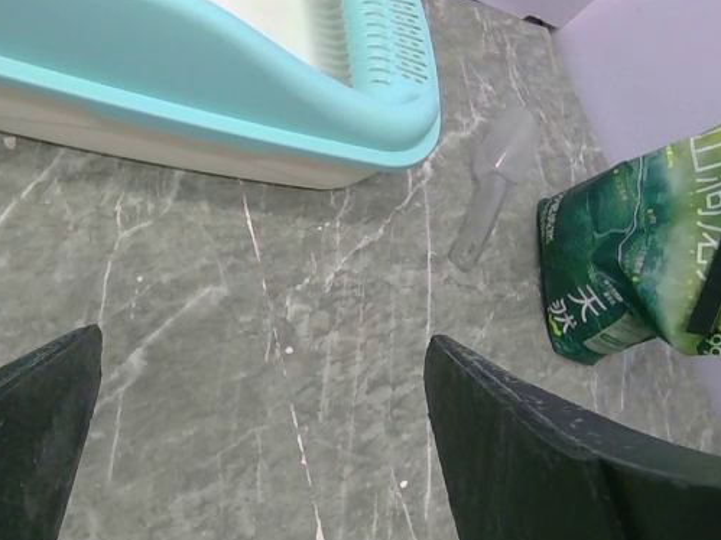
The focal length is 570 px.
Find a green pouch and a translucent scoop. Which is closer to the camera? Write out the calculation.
Green pouch: pixel (627, 237), depth ~ 53.8 cm
Translucent scoop: pixel (506, 153), depth ~ 65.2 cm
Comparison: 53.8 < 65.2
Answer: green pouch
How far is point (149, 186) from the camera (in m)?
0.45
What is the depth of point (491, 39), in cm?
78.0
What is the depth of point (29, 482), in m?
0.11
